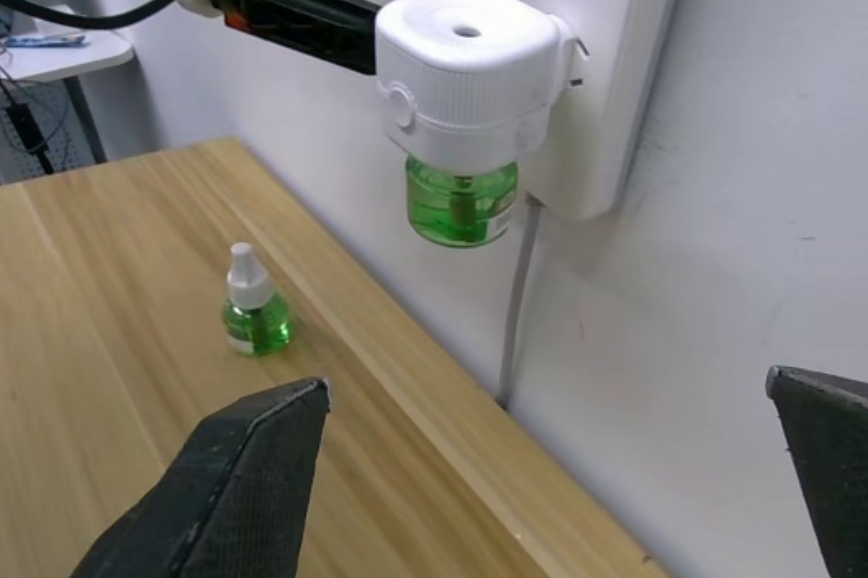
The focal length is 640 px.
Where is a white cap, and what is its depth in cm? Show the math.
Pixel: (253, 289)
Edge pixels: (251, 246), (251, 308)
Apparent span = 308 - 246 = 62 px
True span ≈ 4.1 cm
Depth = focal length × true span / apparent span = 640 × 4.1 / 62 = 42.3 cm
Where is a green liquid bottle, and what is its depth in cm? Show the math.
Pixel: (456, 210)
Edge pixels: (408, 201), (511, 206)
Apparent span = √((511 - 408)² + (206 - 201)²) = 103 px
True span ≈ 4.1 cm
Depth = focal length × true span / apparent span = 640 × 4.1 / 103 = 25.5 cm
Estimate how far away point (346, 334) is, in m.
0.456
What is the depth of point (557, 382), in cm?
37.8
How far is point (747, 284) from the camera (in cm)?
24.8
